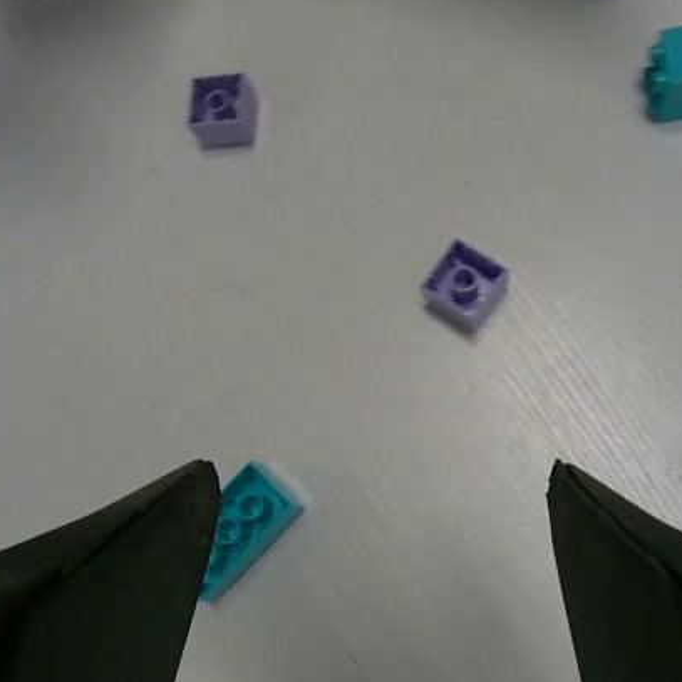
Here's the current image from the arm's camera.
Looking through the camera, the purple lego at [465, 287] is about 33.7 centimeters away.
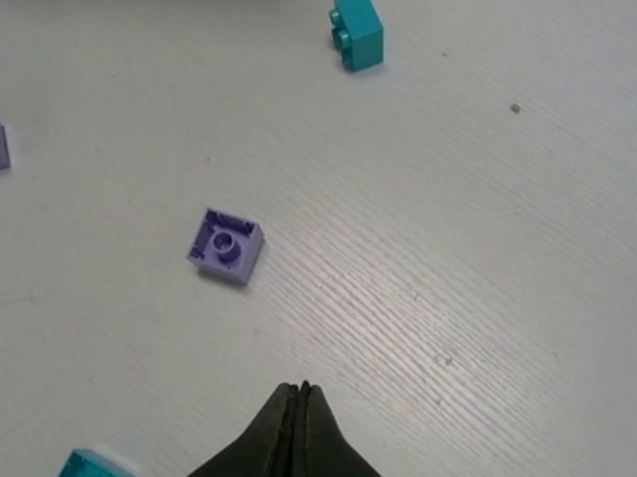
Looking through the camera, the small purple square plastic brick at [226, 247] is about 35.4 centimeters away.
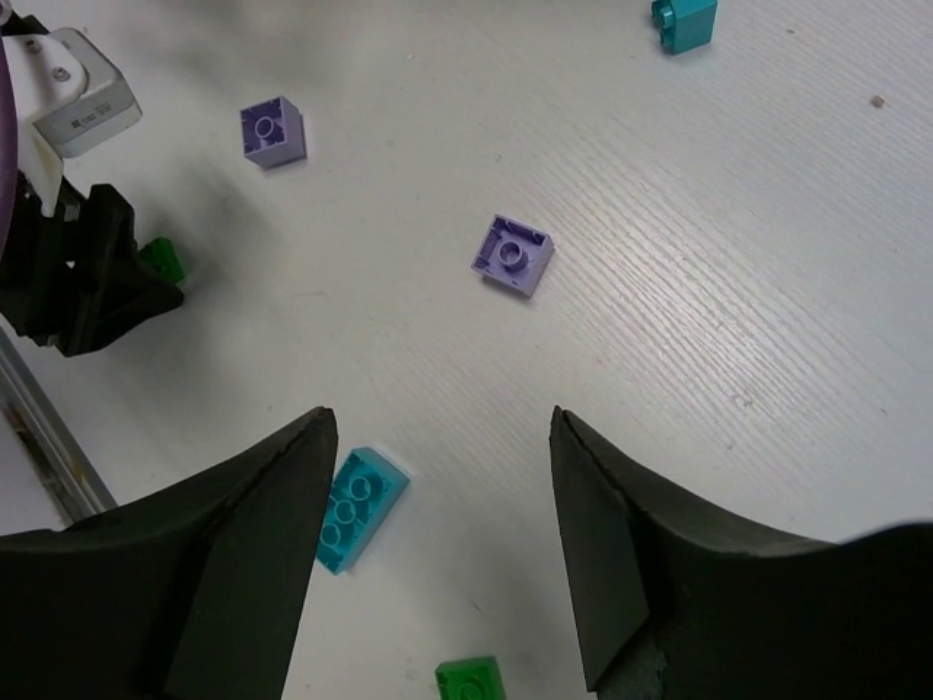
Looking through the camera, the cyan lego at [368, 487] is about 32.3 centimeters away.
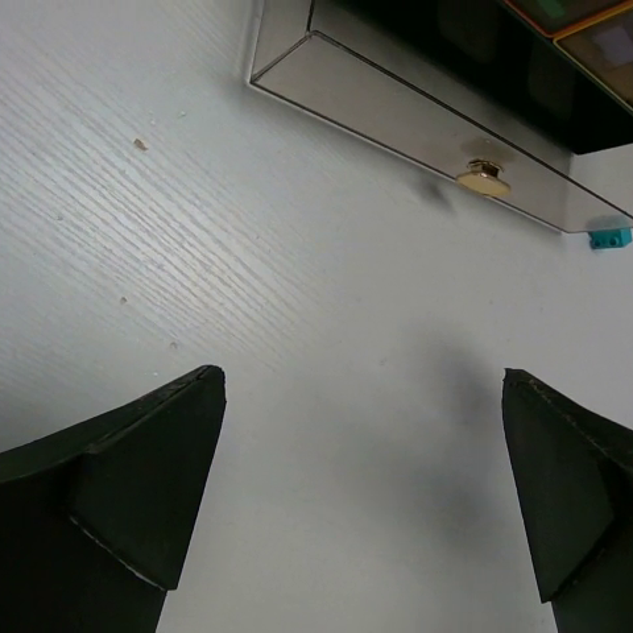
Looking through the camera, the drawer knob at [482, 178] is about 34.7 centimeters away.
